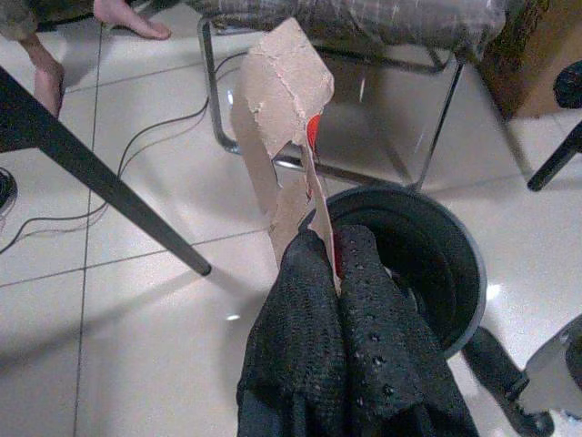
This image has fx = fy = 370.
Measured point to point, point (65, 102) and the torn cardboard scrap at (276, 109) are 1.01 m apart.
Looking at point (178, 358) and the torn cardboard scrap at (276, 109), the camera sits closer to the torn cardboard scrap at (276, 109).
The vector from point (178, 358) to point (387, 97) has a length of 0.70 m.
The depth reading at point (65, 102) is 0.92 m.
